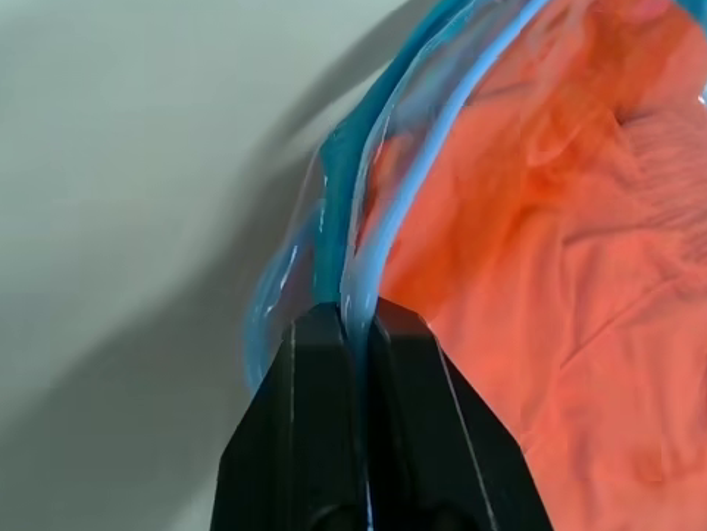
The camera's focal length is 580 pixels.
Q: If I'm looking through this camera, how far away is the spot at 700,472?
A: Roughly 7.1 in.
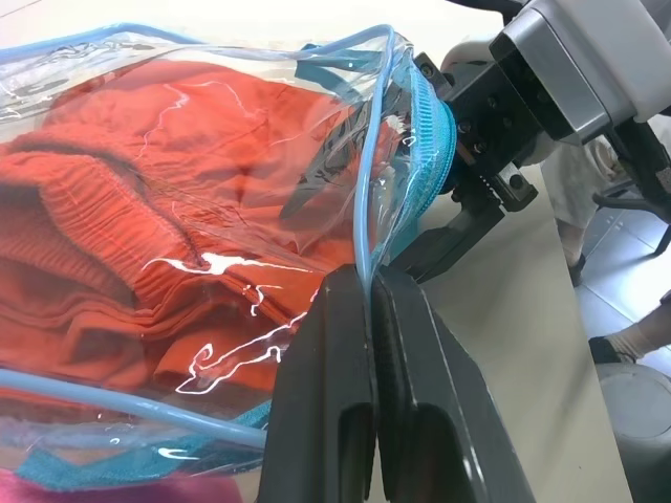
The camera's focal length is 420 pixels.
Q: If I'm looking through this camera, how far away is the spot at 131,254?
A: Roughly 4.9 in.
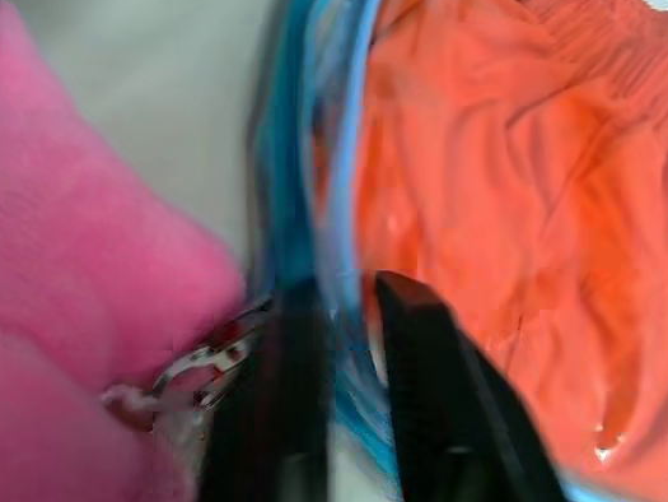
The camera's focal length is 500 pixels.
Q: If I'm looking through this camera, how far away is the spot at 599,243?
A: Roughly 5.7 in.
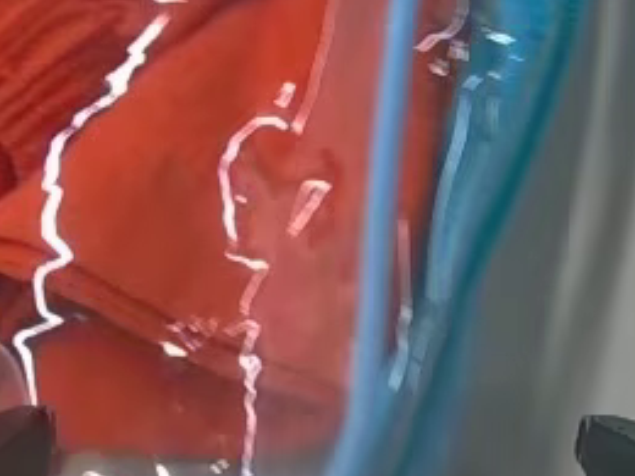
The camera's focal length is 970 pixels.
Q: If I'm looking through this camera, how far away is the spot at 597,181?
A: Roughly 6.0 in.
